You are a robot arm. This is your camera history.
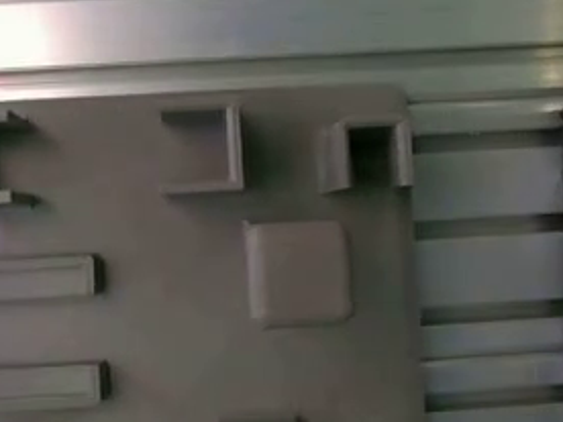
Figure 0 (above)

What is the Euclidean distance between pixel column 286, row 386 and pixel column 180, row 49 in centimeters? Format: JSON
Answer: {"result_cm": 16.0}
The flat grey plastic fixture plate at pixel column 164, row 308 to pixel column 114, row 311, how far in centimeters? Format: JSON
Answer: {"result_cm": 2.2}
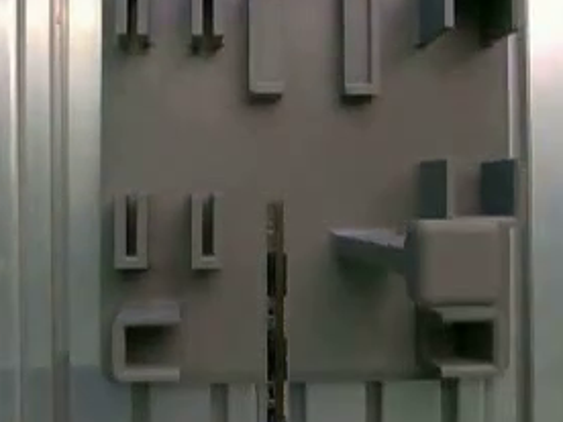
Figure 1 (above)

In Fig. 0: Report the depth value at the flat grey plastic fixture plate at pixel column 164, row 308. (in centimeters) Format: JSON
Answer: {"result_cm": 35.8}
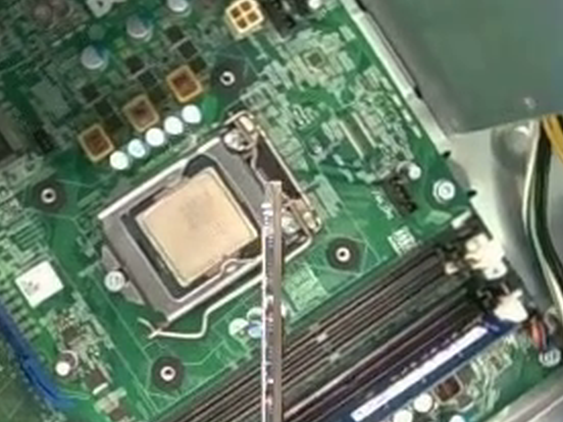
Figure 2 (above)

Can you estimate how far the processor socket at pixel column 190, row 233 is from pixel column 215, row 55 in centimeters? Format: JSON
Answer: {"result_cm": 6.3}
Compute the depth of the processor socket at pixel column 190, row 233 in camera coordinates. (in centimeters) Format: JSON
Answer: {"result_cm": 27.8}
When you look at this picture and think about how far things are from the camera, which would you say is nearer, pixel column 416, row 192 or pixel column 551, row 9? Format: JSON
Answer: {"result": "pixel column 551, row 9"}
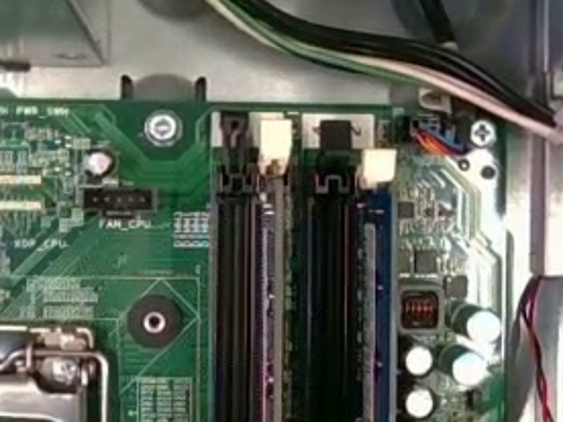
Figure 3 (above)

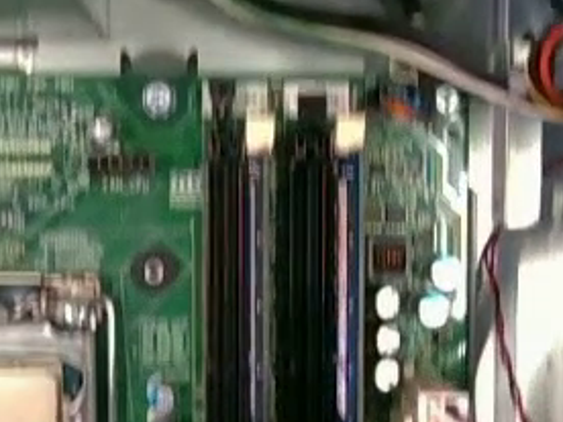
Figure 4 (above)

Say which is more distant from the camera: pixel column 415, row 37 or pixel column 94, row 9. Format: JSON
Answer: {"result": "pixel column 415, row 37"}
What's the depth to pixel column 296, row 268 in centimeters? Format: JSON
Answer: {"result_cm": 20.0}
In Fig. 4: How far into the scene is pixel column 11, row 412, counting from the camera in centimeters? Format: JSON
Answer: {"result_cm": 19.5}
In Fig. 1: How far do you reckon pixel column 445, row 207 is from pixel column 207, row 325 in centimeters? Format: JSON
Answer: {"result_cm": 12.9}
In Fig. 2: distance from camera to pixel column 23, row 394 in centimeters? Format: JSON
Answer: {"result_cm": 24.8}
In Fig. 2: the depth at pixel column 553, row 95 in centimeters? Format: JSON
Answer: {"result_cm": 21.7}
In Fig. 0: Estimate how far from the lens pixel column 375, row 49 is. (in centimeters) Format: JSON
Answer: {"result_cm": 37.7}
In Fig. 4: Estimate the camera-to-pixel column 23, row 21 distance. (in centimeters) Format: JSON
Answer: {"result_cm": 17.1}
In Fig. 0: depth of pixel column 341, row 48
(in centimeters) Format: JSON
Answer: {"result_cm": 37.5}
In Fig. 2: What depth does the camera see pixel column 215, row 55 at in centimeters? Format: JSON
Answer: {"result_cm": 28.4}
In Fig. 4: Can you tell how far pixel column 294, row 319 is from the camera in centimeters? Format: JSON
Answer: {"result_cm": 20.2}
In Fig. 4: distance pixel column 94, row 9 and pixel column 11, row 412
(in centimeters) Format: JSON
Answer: {"result_cm": 10.0}
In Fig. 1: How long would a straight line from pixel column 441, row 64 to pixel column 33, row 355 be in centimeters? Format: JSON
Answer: {"result_cm": 25.3}
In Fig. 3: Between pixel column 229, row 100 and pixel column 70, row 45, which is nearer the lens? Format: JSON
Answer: {"result": "pixel column 70, row 45"}
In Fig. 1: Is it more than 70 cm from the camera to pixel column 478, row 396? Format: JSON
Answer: {"result": false}
